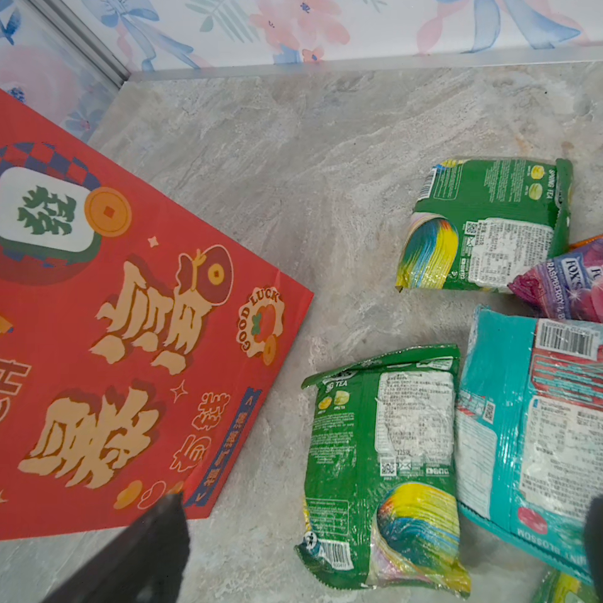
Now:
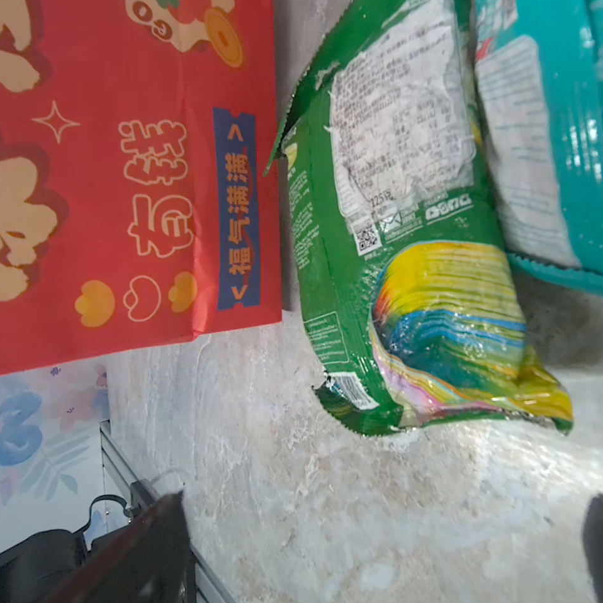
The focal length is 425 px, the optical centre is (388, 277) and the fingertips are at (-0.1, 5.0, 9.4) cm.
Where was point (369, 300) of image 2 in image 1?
[378, 502]
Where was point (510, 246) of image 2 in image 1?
[459, 499]
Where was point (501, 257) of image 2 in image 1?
[455, 503]
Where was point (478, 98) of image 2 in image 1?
[456, 424]
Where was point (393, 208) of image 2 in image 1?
[408, 459]
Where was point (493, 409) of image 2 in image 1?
[428, 581]
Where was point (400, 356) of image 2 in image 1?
[387, 539]
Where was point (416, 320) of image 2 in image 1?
[406, 521]
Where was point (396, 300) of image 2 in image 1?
[396, 507]
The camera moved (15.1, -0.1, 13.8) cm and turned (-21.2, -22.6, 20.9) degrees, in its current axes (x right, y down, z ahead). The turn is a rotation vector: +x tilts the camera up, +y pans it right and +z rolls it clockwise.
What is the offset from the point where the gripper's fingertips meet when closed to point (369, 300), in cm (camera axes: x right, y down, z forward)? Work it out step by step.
Same point in image 1: (378, 502)
Lens distortion: small
Without the rotation = (378, 502) rotated by (21.2, 22.6, -20.9) degrees = (597, 299)
Shift in x = 597 − 369 = 228 px
Pixels from centre = 597 − 388 = 209 px
Depth = (focal length × move right − pixels from centre × move ahead) ÷ shift = (425 × 15.1 − 209 × 13.8) ÷ 228 = (6417.5 − 2884.2) ÷ 228 = 3533.3 ÷ 228 = 15.5 cm
Right of the camera = (x − centre x) × depth ÷ focal length = (369 − 388) × 15.5 ÷ 425 = -0.7 cm
Down from the camera = (y − centre y) × depth ÷ focal length = (300 − 277) × 15.5 ÷ 425 = 0.8 cm
From the fingertips = (right, down, depth) − fingertips = (-0.7, 0.8, 15.5) − (-0.1, 5.0, 9.4) = (-0.6, -4.2, 6.1) cm
If I closed now, would that point be between the fingertips? no
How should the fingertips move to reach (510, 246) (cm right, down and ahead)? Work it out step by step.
Same point in image 1: (459, 499)
Lens distortion: small
Without the rotation = (459, 499) rotated by (21.2, 22.6, -20.9) degrees = (689, 275)
Shift in x = 689 − 510 = 179 px
Pixels from centre = 689 − 388 = 301 px
Depth = (focal length × move right − pixels from centre × move ahead) ÷ shift = (425 × 15.1 − 301 × 13.8) ÷ 179 = (6417.5 − 4153.8) ÷ 179 = 2263.7 ÷ 179 = 12.6 cm
Right of the camera = (x − centre x) × depth ÷ focal length = (510 − 388) × 12.6 ÷ 425 = 3.6 cm
Down from the camera = (y − centre y) × depth ÷ focal length = (246 − 277) × 12.6 ÷ 425 = -0.9 cm
From the fingertips = (right, down, depth) − fingertips = (3.6, -0.9, 12.6) − (-0.1, 5.0, 9.4) = (3.7, -5.9, 3.2) cm
If I closed now, would that point be between the fingertips? no
